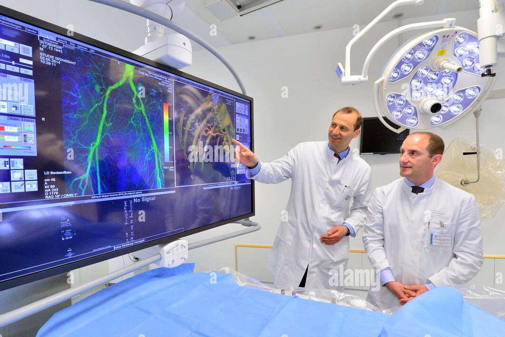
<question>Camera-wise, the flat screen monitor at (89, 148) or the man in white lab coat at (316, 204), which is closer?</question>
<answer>the flat screen monitor</answer>
